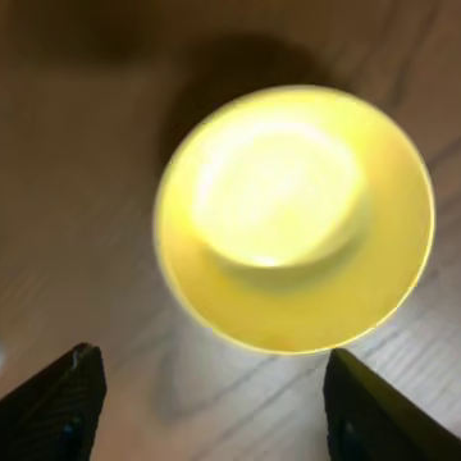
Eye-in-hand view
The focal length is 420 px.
The real width of the yellow cup is roughly 122 millimetres.
